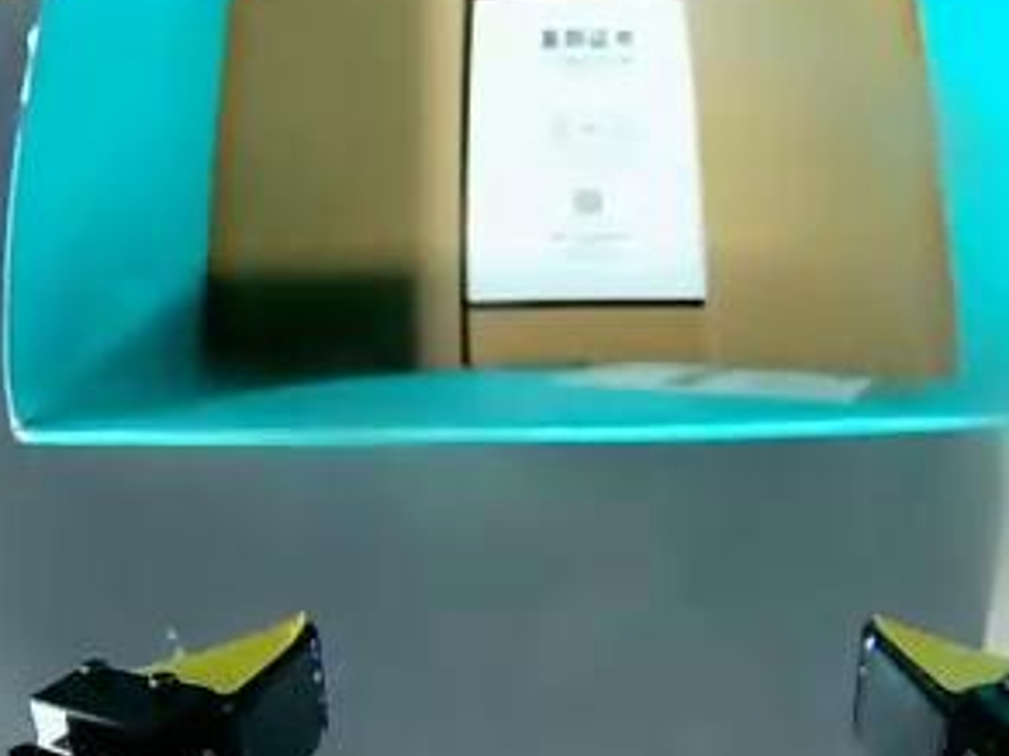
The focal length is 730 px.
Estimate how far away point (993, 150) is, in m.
0.292
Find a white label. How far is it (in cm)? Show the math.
Position in the image: (582, 157)
Edge pixels: (468, 148), (696, 148)
Size in pixels = 696 - 468 = 228 px
Real size ≈ 11.2 cm
Depth = focal length * real size / size in pixels = 730 * 11.2 / 228 = 35.9 cm
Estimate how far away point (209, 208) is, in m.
0.336
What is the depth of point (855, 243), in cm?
34.4
